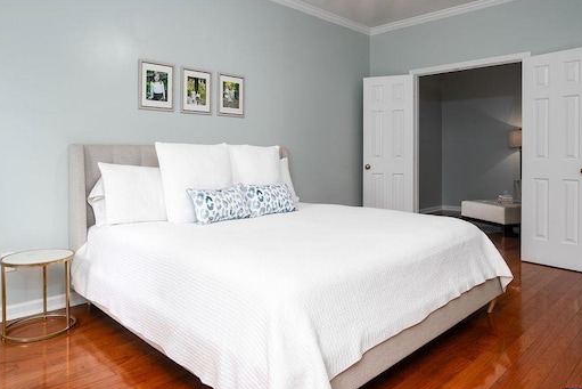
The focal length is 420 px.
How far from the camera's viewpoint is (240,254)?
1.82 meters

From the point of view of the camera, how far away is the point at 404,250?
2056 millimetres

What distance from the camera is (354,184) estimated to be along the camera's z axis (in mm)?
5289

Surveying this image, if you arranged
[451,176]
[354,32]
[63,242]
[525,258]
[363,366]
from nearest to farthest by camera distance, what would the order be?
[363,366] < [63,242] < [525,258] < [354,32] < [451,176]

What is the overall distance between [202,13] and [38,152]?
1.79 metres

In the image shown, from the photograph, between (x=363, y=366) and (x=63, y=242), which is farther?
(x=63, y=242)

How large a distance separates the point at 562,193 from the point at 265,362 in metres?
3.70

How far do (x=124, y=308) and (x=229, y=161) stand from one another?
4.60ft

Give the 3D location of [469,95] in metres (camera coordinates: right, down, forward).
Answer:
(3.18, -1.77, 7.40)

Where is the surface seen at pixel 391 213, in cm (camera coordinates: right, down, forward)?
(72, 14, 299)

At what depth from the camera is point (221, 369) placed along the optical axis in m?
1.56

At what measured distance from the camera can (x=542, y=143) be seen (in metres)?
4.04

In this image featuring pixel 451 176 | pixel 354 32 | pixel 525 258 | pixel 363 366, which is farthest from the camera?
pixel 451 176

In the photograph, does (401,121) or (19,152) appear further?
(401,121)

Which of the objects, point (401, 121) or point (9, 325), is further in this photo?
point (401, 121)

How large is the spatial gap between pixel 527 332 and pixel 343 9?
3631mm

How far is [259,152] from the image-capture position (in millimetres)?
3493

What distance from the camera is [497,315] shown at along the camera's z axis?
9.25ft

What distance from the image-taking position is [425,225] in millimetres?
2541

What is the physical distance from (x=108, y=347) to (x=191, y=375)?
622 millimetres

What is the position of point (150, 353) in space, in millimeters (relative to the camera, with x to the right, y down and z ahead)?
(-760, 855, 2276)

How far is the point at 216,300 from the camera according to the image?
5.40ft

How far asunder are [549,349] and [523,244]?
220 cm
